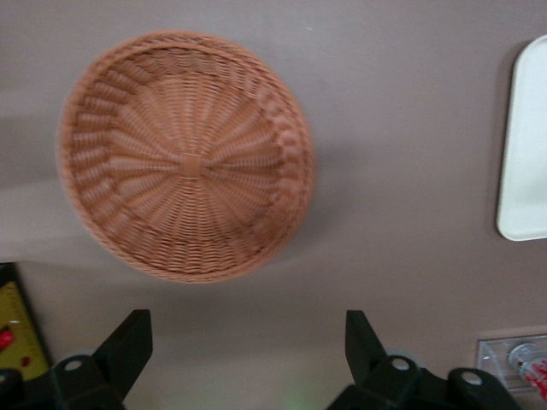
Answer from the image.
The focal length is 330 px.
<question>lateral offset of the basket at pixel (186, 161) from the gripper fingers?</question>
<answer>left 9.9 centimetres</answer>
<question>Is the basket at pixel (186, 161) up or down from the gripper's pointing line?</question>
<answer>up</answer>
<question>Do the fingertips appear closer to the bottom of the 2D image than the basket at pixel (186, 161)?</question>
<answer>yes</answer>
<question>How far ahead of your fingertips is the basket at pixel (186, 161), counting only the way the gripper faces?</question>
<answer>27.2 centimetres</answer>
